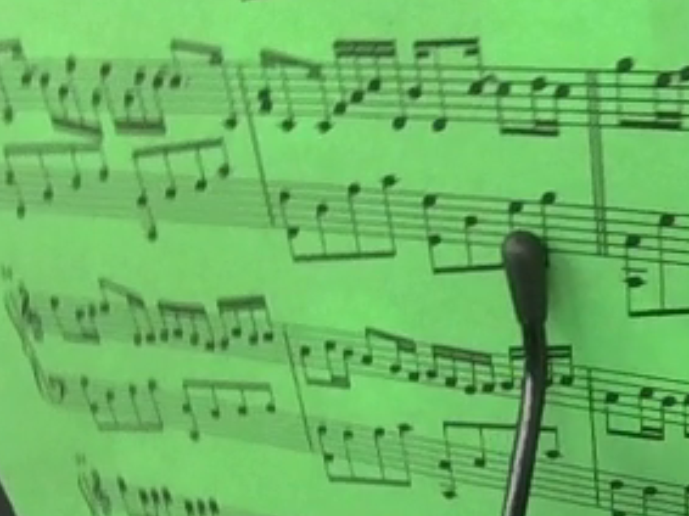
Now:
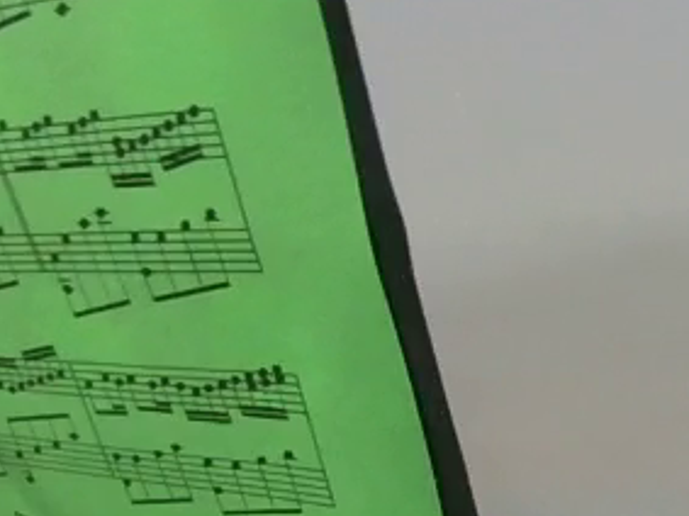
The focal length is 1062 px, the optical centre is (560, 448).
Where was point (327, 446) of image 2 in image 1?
out of view
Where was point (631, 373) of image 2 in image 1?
out of view
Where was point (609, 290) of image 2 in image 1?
out of view
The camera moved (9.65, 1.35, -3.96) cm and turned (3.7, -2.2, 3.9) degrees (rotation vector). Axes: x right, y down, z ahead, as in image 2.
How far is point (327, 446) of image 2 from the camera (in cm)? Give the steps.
Match in image 1: out of view, so can't triangulate
Depth by eye ≈ 16.8 cm
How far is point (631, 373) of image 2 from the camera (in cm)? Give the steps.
Match in image 1: out of view, so can't triangulate
Depth by eye ≈ 74.6 cm
